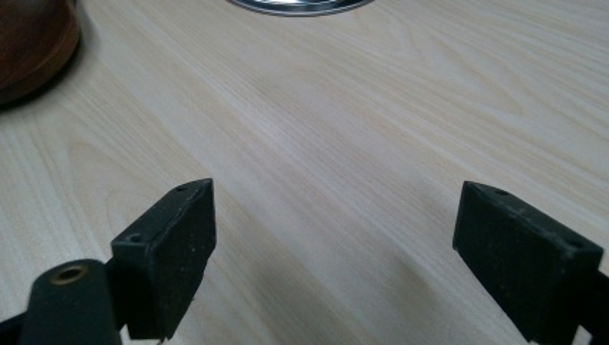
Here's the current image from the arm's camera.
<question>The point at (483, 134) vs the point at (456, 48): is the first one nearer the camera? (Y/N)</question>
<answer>Y</answer>
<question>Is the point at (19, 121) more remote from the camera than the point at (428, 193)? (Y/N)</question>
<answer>Y</answer>
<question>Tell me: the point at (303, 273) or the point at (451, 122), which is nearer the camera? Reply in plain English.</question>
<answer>The point at (303, 273) is closer to the camera.</answer>
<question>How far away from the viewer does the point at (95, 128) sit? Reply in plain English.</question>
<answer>Estimated at 0.154 meters.</answer>
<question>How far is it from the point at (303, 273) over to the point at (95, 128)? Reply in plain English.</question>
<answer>The distance is about 0.125 meters.</answer>
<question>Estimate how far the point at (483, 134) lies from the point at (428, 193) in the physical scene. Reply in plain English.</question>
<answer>Straight line: 0.046 meters.</answer>
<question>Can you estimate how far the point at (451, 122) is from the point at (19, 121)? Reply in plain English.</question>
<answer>Around 0.218 meters.</answer>
